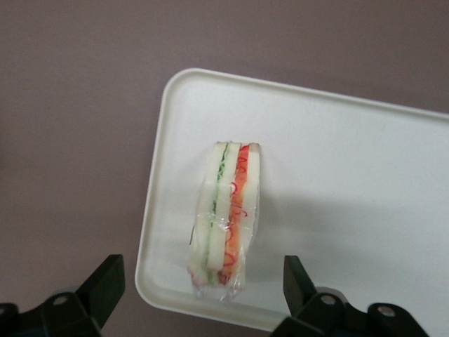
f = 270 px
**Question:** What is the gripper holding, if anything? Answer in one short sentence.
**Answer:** The gripper is not holding anything.

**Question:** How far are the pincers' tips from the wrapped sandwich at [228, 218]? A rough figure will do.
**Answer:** 67 mm

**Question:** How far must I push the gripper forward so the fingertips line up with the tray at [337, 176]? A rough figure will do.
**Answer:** 131 mm

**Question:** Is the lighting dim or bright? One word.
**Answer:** Dim

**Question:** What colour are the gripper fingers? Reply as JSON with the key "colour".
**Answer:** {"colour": "black"}

